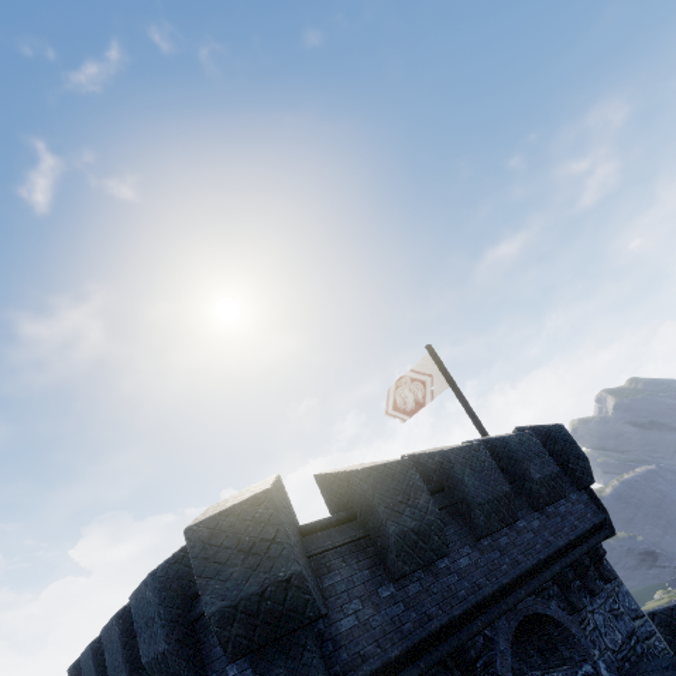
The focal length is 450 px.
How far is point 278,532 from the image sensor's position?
5864 mm

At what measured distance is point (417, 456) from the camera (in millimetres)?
9745

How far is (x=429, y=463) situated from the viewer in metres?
9.49

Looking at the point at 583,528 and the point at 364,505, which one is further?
the point at 583,528

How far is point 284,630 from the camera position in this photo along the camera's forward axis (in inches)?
215

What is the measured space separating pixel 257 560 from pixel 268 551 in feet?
0.63

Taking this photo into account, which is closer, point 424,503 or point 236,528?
point 236,528

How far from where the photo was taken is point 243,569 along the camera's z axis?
18.7 feet

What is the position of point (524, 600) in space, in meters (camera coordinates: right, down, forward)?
(3.80, 5.41, 8.77)

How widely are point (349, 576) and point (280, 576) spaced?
1.43 m

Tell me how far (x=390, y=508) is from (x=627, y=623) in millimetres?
7827

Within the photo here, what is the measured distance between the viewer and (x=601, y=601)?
10.2 m

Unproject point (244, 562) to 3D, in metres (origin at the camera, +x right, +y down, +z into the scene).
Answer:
(-1.25, 3.03, 5.74)

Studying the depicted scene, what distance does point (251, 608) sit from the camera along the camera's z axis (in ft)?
18.1

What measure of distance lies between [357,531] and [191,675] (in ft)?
11.1

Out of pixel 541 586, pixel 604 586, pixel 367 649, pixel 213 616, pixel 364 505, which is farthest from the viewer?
pixel 604 586

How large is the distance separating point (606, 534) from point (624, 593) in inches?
56.6

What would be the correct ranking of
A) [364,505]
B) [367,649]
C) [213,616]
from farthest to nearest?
[364,505], [367,649], [213,616]

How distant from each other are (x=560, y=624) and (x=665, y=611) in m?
1.94

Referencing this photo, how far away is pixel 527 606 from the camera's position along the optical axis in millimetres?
8707

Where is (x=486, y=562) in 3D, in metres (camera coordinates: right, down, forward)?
(2.85, 4.37, 8.33)

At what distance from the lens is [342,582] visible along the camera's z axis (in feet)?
21.1
